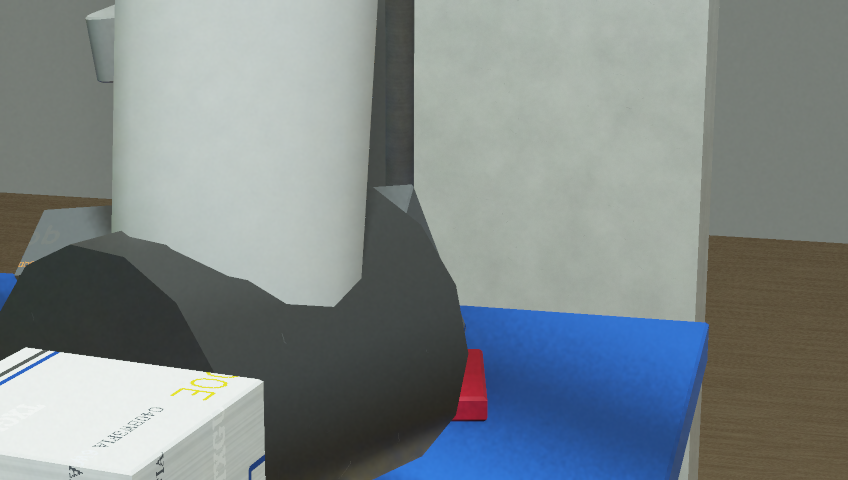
Operator: Guess how far the spot at (541, 90) is from the lens. Answer in millimetres.
Robot: The spot at (541, 90) sits about 1992 mm away.
Operator: How far does the spot at (212, 147) lie from the point of view of this shot, in millimetres?
Robot: It's 538 mm away.
Operator: The spot at (202, 54) closer than 300 mm to the lens?
Robot: no
Operator: Is it more than 600 mm from the camera to the spot at (388, 86)?
Robot: yes
Operator: What is the depth value of the spot at (180, 207), in millimetres?
Robot: 546 mm from the camera.
Operator: please estimate depth for the spot at (415, 450)
Answer in millimetres.
Robot: Roughly 622 mm from the viewpoint.
Operator: Tell me the distance between the camera and the spot at (325, 6). Answer in millimetres.
Robot: 534 mm from the camera.
Operator: What is the true 3D distance from the spot at (415, 450) to the spot at (212, 147), in millimetres?
Robot: ~141 mm
